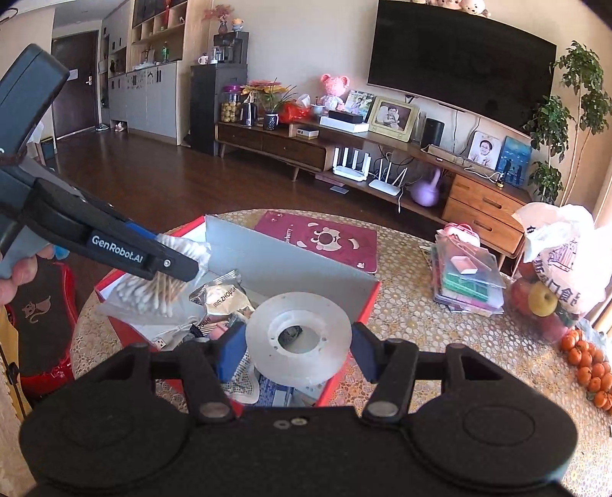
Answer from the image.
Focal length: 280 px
(1) which of the silver foil packet located at column 220, row 296 and the translucent tape roll located at column 298, row 338 does the camera see from farther away
Solution: the silver foil packet
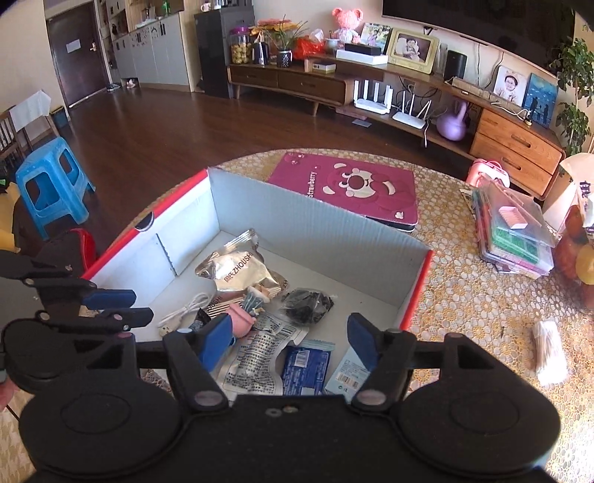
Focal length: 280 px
(2) which of the maroon bear-print board located at column 349, row 186 and the dark wood floor located at column 149, row 141 does the camera see from farther away
Solution: the dark wood floor
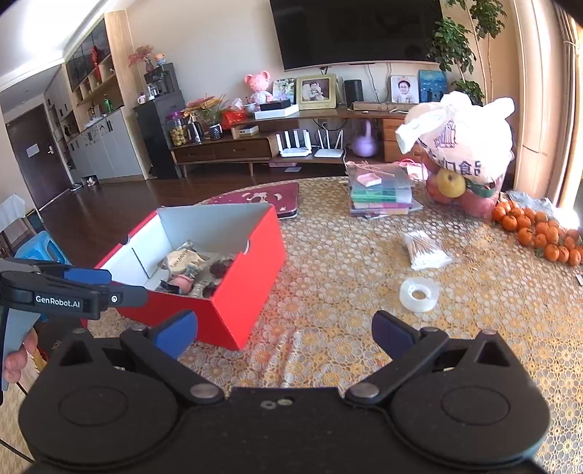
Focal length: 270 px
(3) which of point column 445, row 169 and the tape roll located at column 419, row 294 does the camera see from farther away
Solution: point column 445, row 169
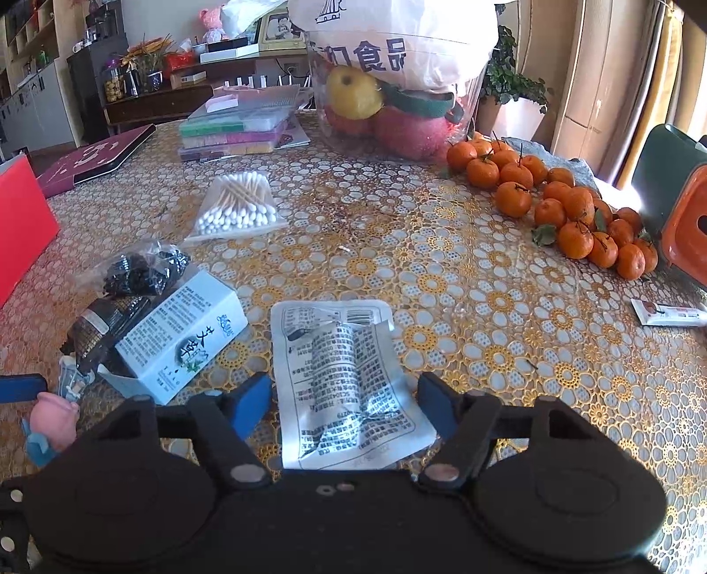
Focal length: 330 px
(4) which of point column 102, row 322 and point column 401, row 186 does the camera see from farther away
Solution: point column 401, row 186
